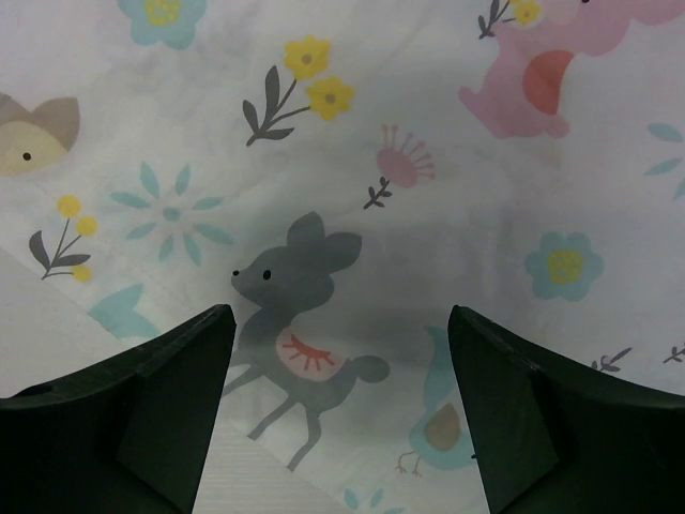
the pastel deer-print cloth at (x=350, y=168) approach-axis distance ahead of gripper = 0.035 m
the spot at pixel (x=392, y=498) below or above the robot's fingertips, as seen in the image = below
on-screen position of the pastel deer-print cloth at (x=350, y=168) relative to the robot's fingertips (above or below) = above
